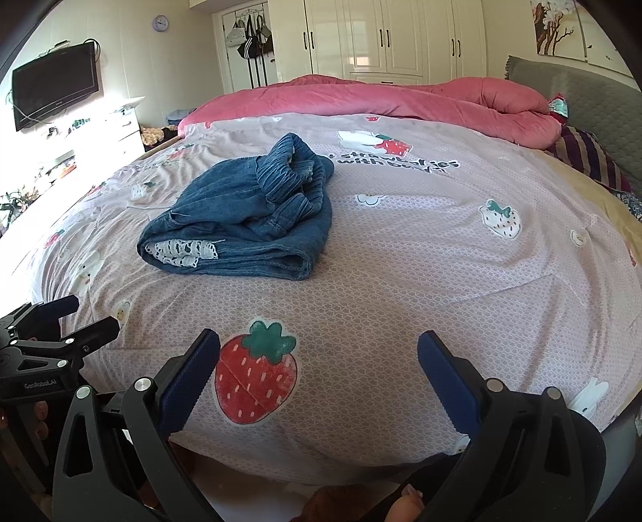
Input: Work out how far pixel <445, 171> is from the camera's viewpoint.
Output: Roughly 0.322 m.
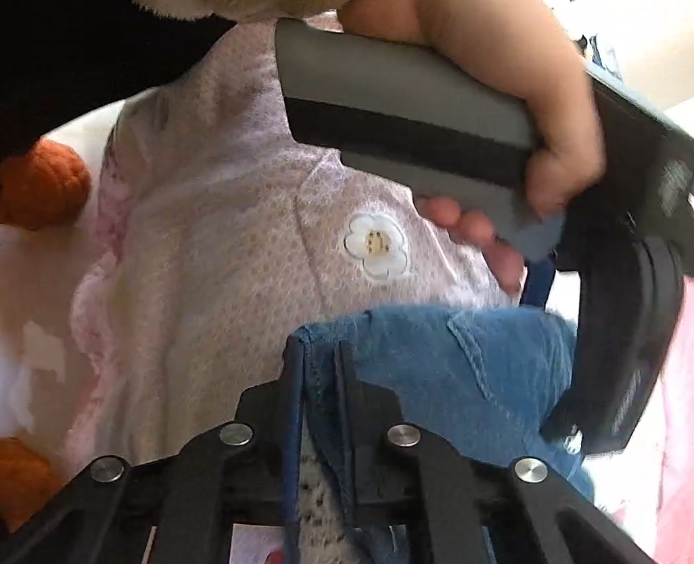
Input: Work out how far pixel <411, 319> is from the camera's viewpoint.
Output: Roughly 0.155 m.
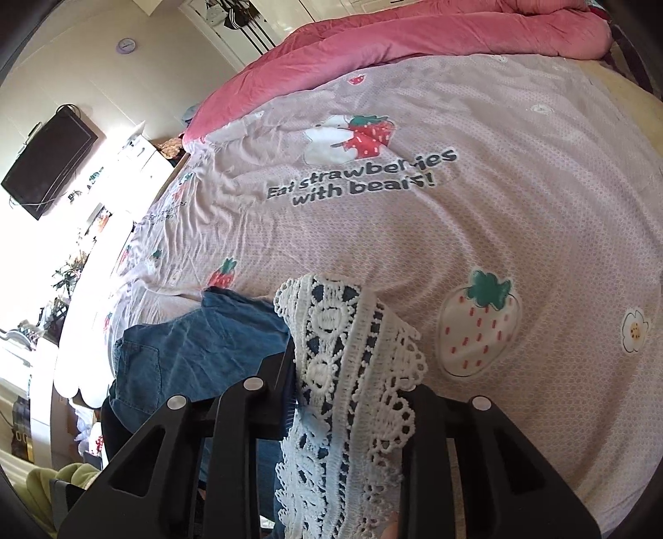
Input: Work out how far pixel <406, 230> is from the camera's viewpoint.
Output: Roughly 0.210 m.
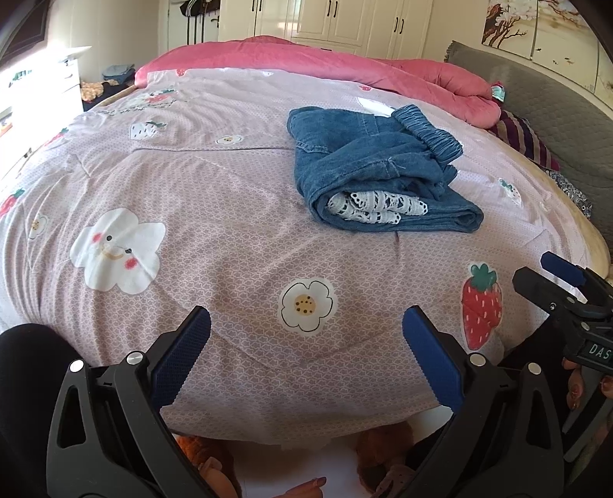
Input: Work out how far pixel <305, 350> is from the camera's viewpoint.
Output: Roughly 0.128 m.
